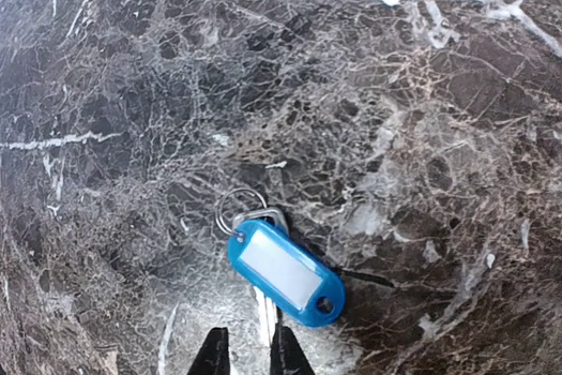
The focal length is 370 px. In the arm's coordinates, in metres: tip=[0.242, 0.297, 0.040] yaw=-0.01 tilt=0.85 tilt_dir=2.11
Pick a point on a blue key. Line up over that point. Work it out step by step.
Blue key: pixel (302, 286)
Going straight down, the gripper lands at: (292, 324)
Gap right in the picture ≈ 0.005 m
Gap up in the picture ≈ 0.014 m
Picture right, in the arm's axes = (cos(yaw), sin(yaw)) = (cos(-0.01), sin(-0.01)) = (1.000, -0.010)
Picture up, in the arm's axes = (-sin(yaw), cos(yaw)) = (0.010, 1.000)
Move = gap right × picture right + gap up × picture up = 0.005 × (1.000, -0.010) + 0.014 × (0.010, 1.000) = (0.005, 0.014) m
Target = tip + move = (0.242, 0.297) + (0.005, 0.014) = (0.247, 0.311) m
Distance to move = √(0.005² + 0.014²) = 0.015 m
Lined up already (within 0.02 m)? 0.015 < 0.02, so yes
